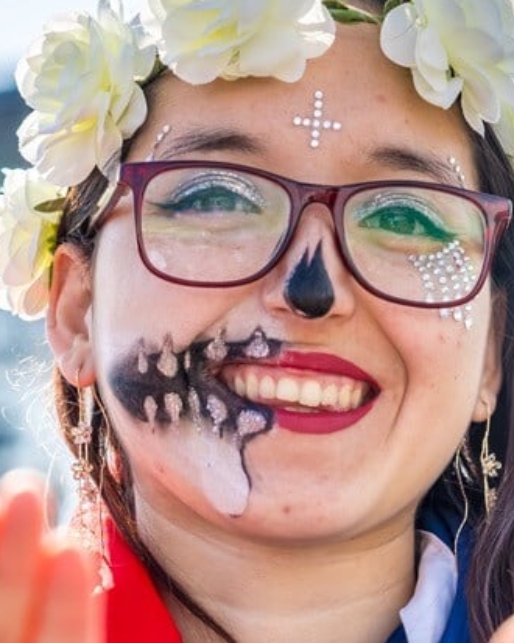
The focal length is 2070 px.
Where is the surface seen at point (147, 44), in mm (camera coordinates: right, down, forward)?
(-127, -320, 2431)

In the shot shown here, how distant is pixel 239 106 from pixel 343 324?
0.29 meters

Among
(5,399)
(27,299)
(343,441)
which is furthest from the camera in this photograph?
(5,399)

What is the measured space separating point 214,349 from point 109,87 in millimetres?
389

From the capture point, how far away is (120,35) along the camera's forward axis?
2440 mm

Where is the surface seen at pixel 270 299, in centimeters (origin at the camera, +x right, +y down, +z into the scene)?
(1, -2, 223)

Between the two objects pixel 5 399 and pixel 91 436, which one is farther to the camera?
pixel 5 399

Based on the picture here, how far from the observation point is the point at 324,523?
2.18 meters

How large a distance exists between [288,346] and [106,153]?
0.38 meters

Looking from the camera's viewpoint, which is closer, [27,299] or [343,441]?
[343,441]

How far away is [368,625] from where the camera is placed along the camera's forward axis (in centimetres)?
230

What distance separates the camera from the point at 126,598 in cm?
227

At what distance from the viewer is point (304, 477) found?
218cm

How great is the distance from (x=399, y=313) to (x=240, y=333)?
0.57 feet

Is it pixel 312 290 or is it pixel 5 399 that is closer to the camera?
pixel 312 290

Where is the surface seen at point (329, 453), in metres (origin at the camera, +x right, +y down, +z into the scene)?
(0.08, 0.14, 2.19)

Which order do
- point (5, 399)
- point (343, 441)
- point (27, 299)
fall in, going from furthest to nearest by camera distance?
1. point (5, 399)
2. point (27, 299)
3. point (343, 441)

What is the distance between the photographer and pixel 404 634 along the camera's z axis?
2.26 m

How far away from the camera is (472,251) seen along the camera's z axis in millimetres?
2327

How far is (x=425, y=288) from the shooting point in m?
2.26

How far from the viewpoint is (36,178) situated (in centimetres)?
257

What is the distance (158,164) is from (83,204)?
0.70 feet

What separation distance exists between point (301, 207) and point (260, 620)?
0.46 m
